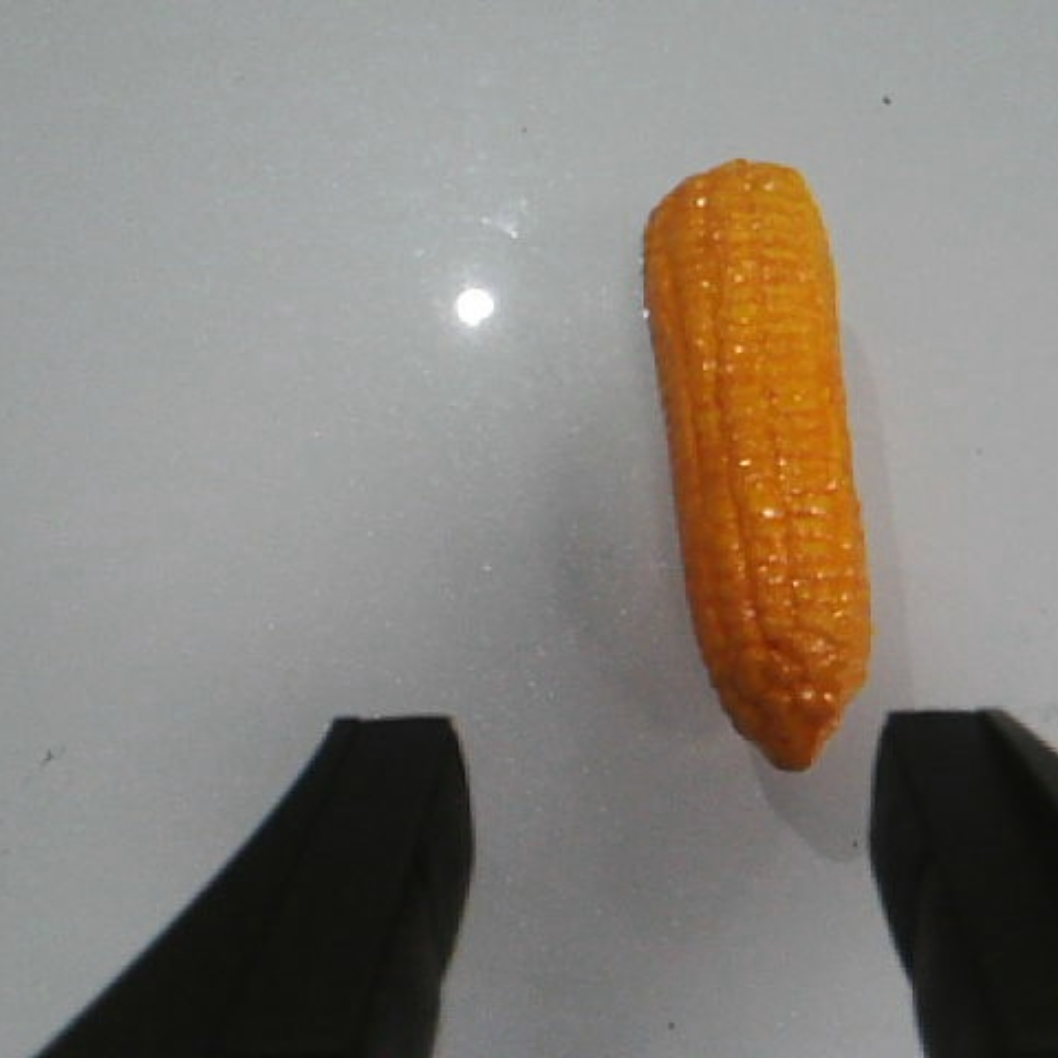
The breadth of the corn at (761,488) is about 3.7 cm.
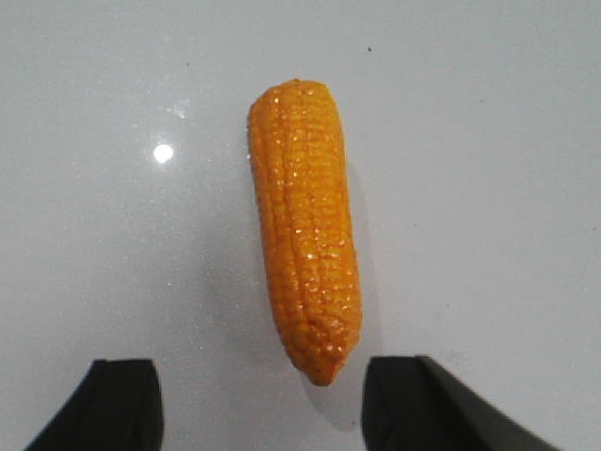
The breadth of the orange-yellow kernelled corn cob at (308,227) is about 3.7 cm.
